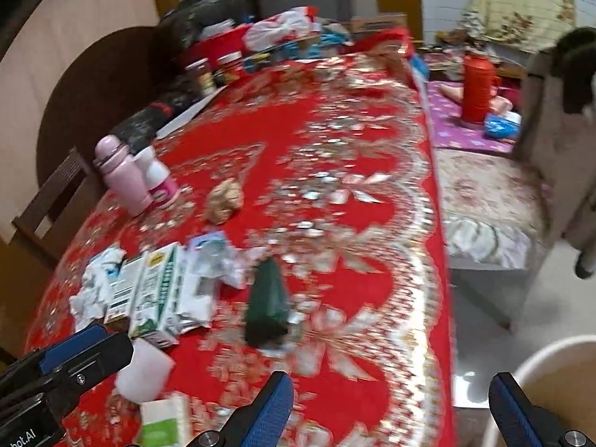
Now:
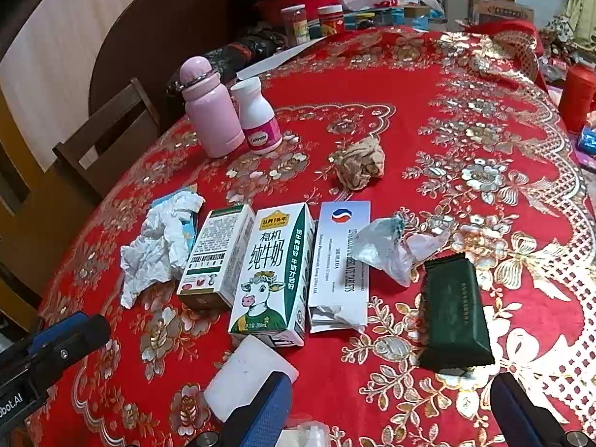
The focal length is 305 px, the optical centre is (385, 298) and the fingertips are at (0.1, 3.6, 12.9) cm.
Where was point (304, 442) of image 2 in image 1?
[170, 407]
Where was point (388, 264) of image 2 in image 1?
[220, 274]
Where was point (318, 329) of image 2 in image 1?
[185, 330]
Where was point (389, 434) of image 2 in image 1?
[226, 398]
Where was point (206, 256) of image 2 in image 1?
[121, 293]
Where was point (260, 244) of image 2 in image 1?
[147, 277]
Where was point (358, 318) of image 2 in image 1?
[203, 317]
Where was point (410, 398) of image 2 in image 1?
[240, 370]
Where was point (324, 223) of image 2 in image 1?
[190, 254]
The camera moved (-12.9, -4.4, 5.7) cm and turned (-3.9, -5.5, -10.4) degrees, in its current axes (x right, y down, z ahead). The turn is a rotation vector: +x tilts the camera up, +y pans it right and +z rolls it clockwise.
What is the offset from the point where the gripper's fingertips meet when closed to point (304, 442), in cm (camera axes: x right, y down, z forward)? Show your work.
In image 1: (170, 407)
Lens distortion: too large to triangulate
Depth by eye: about 17.1 cm
Right of the camera: about -5.1 cm
Down from the camera: about 9.0 cm
From the fingertips = (right, down, depth) - fingertips = (-5.1, 9.0, 17.1) - (0.1, 3.6, 12.9) = (-5.2, 5.4, 4.2) cm
If I closed now, would that point be between the fingertips? no
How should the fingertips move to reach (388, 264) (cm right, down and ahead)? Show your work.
In image 1: (220, 274)
Lens distortion: too large to triangulate
Depth by eye: about 21.6 cm
Right of the camera = (x - centre x) * depth / focal length = (388 - 385) * 21.6 / 305 = 0.2 cm
Down from the camera = (y - centre y) * depth / focal length = (264 - 298) * 21.6 / 305 = -2.4 cm
From the fingertips = (right, down, depth) - fingertips = (0.2, -2.4, 21.6) - (0.1, 3.6, 12.9) = (0.1, -6.0, 8.7) cm
If I closed now, would that point be between the fingertips? no
